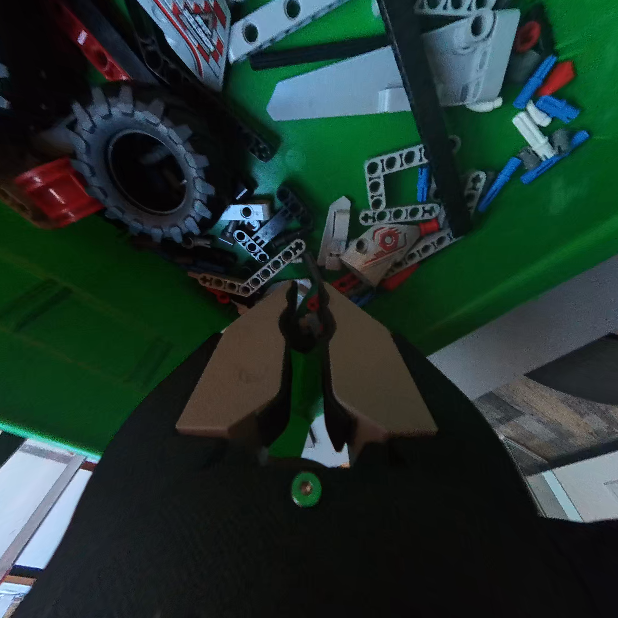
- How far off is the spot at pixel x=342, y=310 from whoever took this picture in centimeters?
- 10.7 centimeters
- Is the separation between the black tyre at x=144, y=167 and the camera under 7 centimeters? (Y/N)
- N
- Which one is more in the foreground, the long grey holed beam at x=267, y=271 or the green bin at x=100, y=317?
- the green bin
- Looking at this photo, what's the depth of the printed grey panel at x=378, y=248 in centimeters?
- 13.6 centimeters
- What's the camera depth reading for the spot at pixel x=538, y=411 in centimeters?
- 163.6 centimeters
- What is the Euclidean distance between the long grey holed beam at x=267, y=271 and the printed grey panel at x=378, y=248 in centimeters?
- 6.4 centimeters
